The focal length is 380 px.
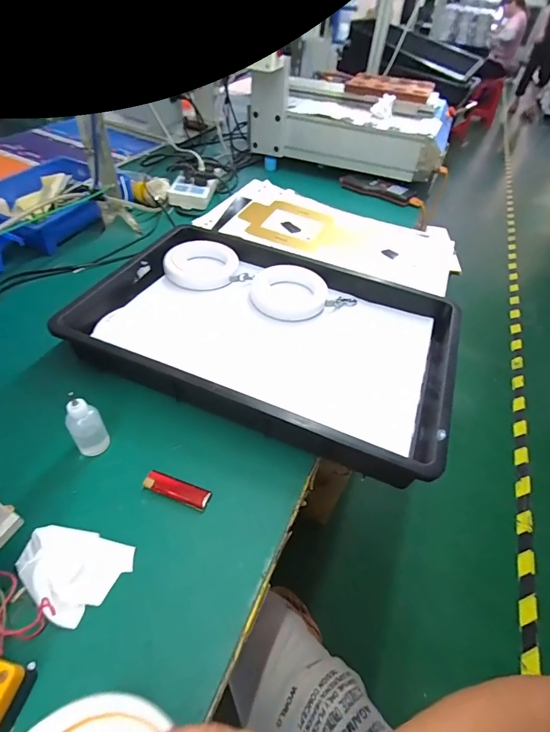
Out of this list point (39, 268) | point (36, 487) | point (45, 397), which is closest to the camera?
point (36, 487)

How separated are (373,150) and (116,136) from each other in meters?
0.818

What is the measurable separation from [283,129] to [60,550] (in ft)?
3.700

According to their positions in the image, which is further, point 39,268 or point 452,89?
point 452,89

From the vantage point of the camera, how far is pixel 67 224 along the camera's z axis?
0.746 meters

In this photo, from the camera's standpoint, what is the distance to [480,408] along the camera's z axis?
5.324ft

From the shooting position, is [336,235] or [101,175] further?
[336,235]

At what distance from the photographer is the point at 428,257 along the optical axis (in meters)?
0.864

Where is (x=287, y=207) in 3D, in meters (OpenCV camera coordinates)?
(0.032, -0.412, 0.973)

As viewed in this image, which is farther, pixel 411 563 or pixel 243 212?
pixel 411 563

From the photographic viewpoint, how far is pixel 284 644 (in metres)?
0.540

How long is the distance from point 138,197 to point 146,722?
0.962m

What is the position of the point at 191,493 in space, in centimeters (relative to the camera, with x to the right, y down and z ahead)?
(-9.9, 15.1, 44.5)

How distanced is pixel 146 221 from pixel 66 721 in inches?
33.82

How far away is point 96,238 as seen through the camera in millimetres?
795

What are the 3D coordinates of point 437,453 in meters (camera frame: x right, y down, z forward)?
(0.187, 0.101, 0.432)

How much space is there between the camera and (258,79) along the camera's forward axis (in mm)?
980

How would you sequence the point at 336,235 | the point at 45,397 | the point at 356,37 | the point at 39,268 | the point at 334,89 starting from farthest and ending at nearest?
1. the point at 356,37
2. the point at 334,89
3. the point at 336,235
4. the point at 39,268
5. the point at 45,397

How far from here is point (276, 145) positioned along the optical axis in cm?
111.0

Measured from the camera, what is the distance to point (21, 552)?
1.296 feet

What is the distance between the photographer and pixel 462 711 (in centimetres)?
29.6

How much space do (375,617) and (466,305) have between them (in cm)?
192.3

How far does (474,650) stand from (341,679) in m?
0.709
